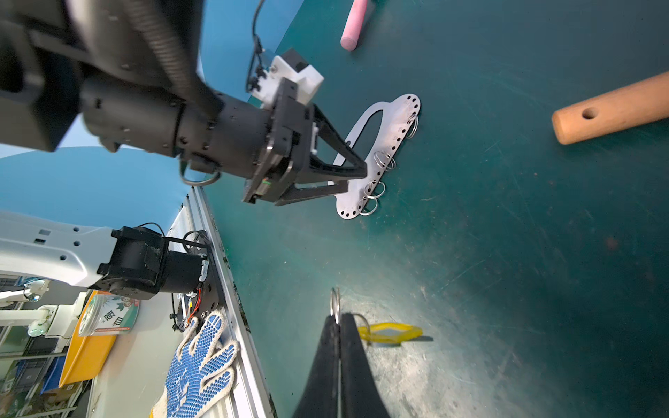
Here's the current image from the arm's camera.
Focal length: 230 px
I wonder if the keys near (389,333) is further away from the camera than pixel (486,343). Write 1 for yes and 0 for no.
1
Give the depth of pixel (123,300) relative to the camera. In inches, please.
About 22.5in.
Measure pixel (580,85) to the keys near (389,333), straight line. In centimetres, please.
About 22.7cm.
